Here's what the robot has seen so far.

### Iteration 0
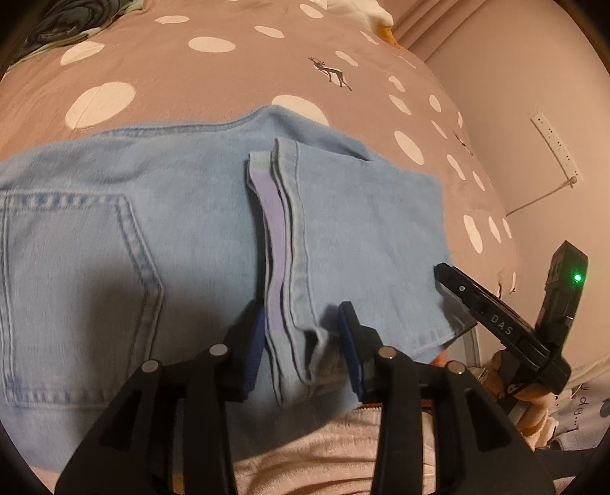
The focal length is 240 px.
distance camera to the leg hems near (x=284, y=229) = 0.128 m
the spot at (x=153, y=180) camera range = 0.101 m

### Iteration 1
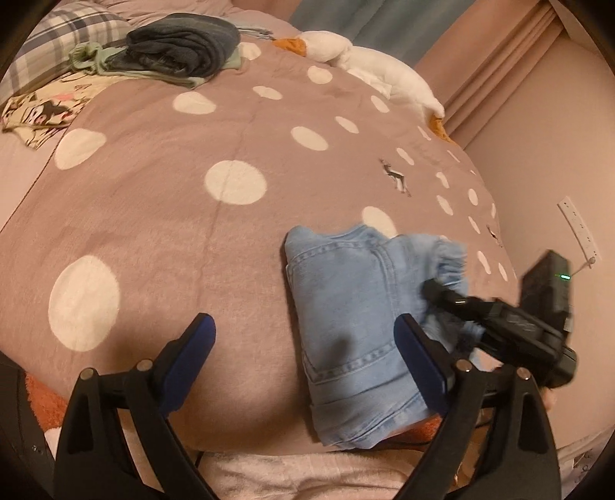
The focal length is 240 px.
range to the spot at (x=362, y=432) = 0.115 m

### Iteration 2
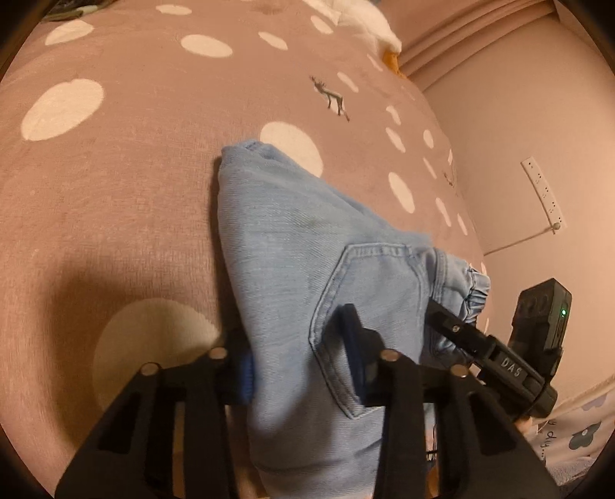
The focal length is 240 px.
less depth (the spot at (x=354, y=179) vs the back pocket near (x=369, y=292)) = the back pocket near (x=369, y=292)

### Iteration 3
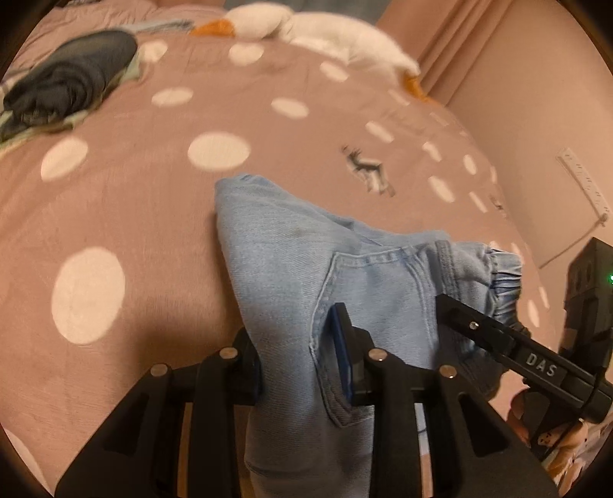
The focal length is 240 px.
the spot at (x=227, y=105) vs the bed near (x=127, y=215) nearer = the bed near (x=127, y=215)
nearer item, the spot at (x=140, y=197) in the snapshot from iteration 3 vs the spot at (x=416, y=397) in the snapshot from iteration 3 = the spot at (x=416, y=397) in the snapshot from iteration 3
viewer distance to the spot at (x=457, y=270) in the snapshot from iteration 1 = 0.191 m
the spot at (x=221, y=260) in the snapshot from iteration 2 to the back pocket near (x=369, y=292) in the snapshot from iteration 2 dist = 0.083 m
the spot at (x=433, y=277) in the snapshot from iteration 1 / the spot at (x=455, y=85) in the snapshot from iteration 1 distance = 1.639 m
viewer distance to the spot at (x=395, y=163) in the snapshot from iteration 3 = 0.367 m
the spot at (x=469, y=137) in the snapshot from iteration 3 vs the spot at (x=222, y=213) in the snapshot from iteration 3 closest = the spot at (x=222, y=213) in the snapshot from iteration 3
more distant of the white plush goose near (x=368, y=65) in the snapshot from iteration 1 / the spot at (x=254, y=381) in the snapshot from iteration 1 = the white plush goose near (x=368, y=65) in the snapshot from iteration 1
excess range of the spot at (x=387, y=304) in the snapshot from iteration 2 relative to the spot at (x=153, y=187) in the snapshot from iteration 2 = 0.032 m
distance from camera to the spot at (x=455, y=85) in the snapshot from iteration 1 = 1.031 m
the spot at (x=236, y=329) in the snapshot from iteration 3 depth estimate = 0.135 m
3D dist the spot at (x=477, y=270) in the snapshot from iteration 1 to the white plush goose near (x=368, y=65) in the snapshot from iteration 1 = 0.779 m
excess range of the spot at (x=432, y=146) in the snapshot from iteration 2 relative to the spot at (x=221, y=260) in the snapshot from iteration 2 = 0.564 m
